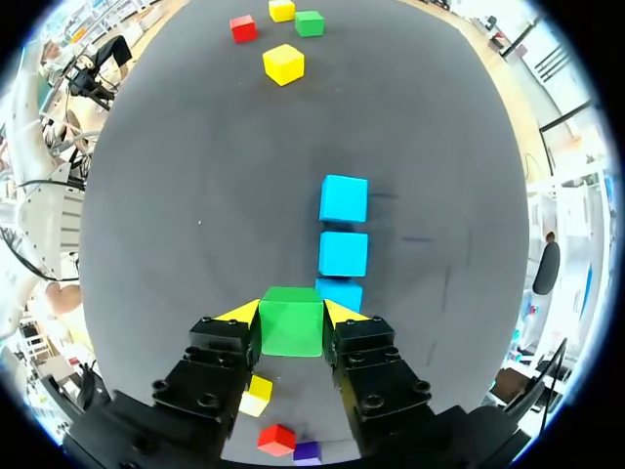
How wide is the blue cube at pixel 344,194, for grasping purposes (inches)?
~1.2 inches
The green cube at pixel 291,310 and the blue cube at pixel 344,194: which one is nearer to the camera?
the green cube
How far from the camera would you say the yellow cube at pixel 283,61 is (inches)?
~5.7 inches
